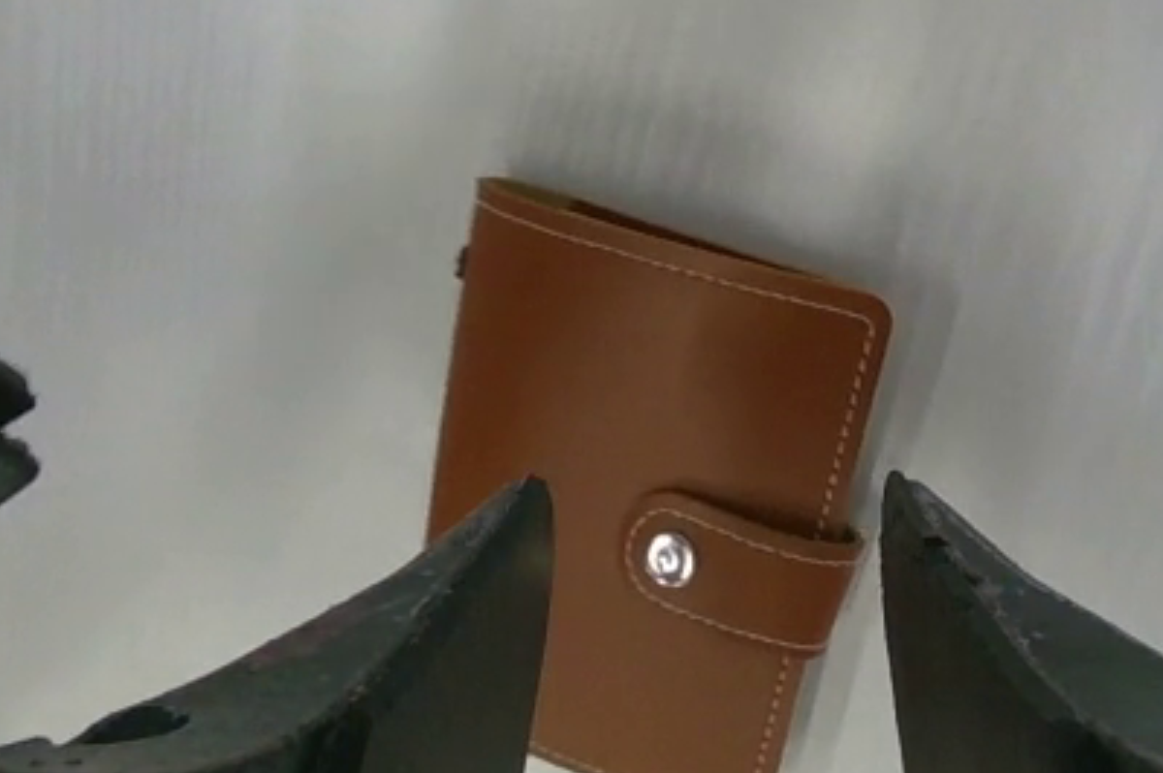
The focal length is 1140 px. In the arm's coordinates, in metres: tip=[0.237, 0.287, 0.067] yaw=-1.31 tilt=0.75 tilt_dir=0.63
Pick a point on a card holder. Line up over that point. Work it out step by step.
Card holder: at (681, 382)
Spot straight below the gripper: (798, 429)
Error right in the image ≈ -0.020 m
Error up in the image ≈ 0.006 m
Image right, in the arm's axes = (cos(yaw), sin(yaw)) = (cos(-1.31), sin(-1.31)) = (0.258, -0.966)
Image up, in the arm's axes = (-sin(yaw), cos(yaw)) = (0.966, 0.258)
Move = error right × image right + error up × image up = -0.020 × (0.258, -0.966) + 0.006 × (0.966, 0.258) = (0.001, 0.021) m
New position = tip + move = (0.237, 0.287) + (0.001, 0.021) = (0.238, 0.308) m
Distance to move = √(0.001² + 0.021²) = 0.021 m
Lined up before the move (within 0.02 m)? 0.021 ≥ 0.02, so no
